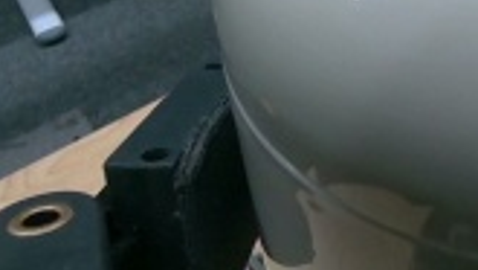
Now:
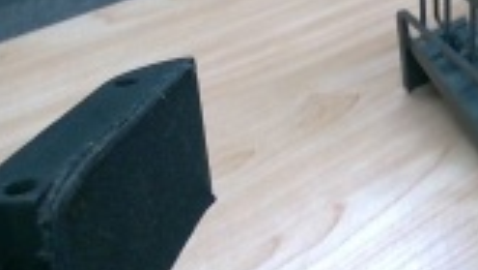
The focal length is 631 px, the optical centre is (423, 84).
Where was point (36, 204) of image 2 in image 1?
on the gripper
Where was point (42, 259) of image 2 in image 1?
on the gripper
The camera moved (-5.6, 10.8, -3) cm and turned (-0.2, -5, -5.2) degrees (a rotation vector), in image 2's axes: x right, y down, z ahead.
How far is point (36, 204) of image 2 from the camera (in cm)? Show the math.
In image 1: it moves with the camera, so can't triangulate
Estimated depth ≈ 6.2 cm
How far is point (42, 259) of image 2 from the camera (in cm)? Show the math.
In image 1: it moves with the camera, so can't triangulate
Estimated depth ≈ 6.4 cm
